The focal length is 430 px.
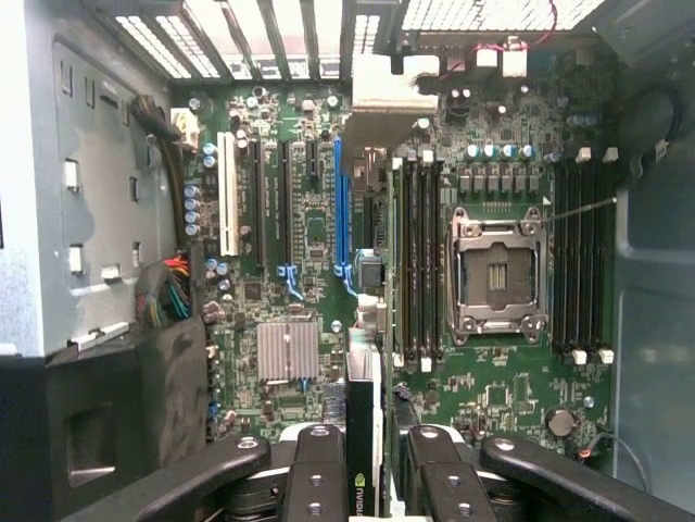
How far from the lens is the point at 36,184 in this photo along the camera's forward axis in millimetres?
170

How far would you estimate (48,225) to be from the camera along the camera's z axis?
0.176 meters

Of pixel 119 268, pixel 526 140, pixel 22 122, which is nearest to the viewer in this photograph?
pixel 22 122

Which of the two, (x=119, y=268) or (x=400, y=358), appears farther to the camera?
(x=400, y=358)

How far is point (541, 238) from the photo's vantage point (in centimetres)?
31.8

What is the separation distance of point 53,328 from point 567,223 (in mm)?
326

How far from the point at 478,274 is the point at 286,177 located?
15.8 centimetres

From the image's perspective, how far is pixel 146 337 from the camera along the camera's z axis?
21.9 cm

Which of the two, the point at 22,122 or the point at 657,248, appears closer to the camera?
the point at 22,122

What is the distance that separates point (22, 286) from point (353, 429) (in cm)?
14.5

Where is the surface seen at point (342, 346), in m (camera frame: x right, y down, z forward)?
(-0.003, 0.060, 0.321)

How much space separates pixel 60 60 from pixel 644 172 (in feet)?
1.150

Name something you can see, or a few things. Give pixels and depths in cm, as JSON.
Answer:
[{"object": "gpu", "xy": [363, 420], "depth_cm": 12.2}, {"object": "green motherboard", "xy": [316, 234], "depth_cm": 31.6}, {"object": "silver processor socket", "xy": [494, 272], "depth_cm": 31.8}]

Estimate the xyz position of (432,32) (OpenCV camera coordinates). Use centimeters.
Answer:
(5.6, -15.2, 27.5)

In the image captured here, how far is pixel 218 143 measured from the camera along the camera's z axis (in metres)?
0.298

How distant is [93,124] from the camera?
21.1 cm

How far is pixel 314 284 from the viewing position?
1.039 ft

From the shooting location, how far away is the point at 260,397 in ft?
1.053
